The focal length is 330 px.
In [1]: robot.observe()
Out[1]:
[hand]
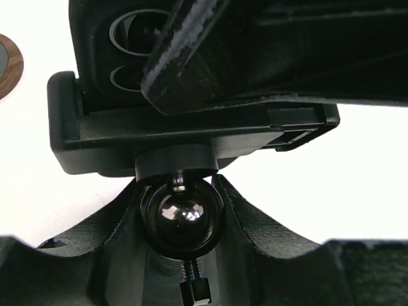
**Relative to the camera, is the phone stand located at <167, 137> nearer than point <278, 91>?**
No

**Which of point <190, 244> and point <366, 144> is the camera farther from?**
point <366, 144>

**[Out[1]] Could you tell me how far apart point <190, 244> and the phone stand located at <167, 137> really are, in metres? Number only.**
0.032

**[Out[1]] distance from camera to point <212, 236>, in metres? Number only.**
0.080

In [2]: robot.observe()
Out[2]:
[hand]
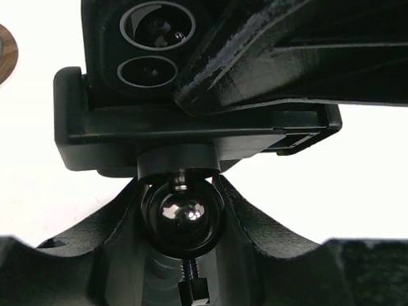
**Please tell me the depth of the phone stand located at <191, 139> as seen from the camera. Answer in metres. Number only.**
0.095

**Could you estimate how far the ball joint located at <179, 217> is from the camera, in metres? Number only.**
0.096

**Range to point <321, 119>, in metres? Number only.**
0.108

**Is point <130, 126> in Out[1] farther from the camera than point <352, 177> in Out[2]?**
No

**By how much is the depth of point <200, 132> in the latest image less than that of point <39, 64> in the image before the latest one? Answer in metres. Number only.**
0.225

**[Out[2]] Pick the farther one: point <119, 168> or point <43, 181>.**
point <43, 181>

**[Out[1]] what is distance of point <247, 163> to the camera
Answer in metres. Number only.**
0.307

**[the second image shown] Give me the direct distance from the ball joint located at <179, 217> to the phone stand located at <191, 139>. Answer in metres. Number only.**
0.023

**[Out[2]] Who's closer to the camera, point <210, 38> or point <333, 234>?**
point <210, 38>

